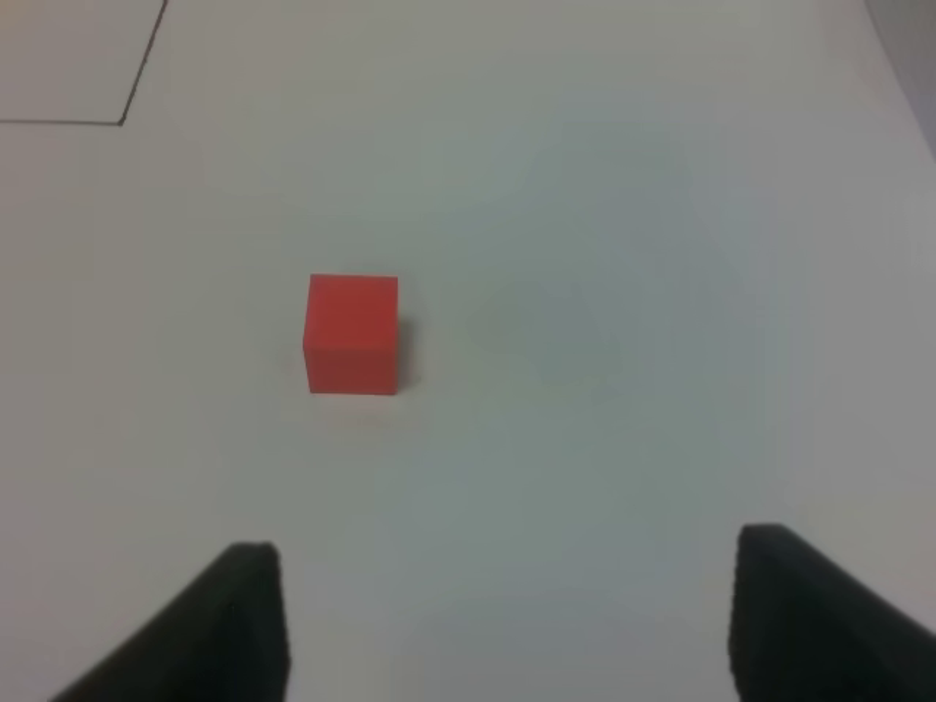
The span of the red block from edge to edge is 4.0 cm.
